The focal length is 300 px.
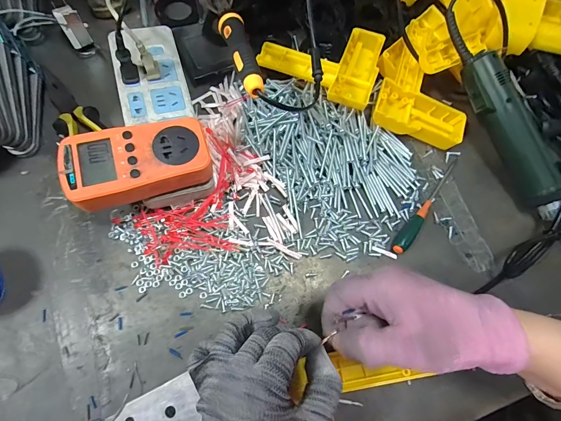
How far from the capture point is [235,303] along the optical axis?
30.9cm

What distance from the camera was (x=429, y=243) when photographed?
35.5 cm

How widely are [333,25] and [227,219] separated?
0.310m

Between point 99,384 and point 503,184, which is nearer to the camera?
point 99,384

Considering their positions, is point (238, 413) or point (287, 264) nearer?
point (238, 413)

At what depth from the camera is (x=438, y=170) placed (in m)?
0.385

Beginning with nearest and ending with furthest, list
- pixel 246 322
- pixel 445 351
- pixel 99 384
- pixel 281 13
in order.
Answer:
pixel 445 351 → pixel 246 322 → pixel 99 384 → pixel 281 13

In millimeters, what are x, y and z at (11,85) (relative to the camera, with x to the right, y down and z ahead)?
(-283, -131, 314)

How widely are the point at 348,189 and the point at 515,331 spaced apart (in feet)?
0.665

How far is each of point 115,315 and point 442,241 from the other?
0.366 meters

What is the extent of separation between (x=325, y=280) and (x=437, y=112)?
26.1 cm

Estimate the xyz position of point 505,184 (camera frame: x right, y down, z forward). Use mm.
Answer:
(282, -33, 387)

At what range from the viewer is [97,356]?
0.286 m

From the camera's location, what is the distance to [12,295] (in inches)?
11.74

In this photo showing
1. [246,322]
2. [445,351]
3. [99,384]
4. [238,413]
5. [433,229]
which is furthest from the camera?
[433,229]

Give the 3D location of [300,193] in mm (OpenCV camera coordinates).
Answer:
(23, -20, 353)

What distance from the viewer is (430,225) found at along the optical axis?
0.362 m

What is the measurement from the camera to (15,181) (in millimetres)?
334

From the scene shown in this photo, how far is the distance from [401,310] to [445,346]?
1.30 inches

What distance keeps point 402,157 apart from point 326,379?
0.913ft

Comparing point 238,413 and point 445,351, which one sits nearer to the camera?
point 238,413

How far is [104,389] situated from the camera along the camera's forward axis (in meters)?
0.279

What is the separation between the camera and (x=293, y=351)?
0.663ft
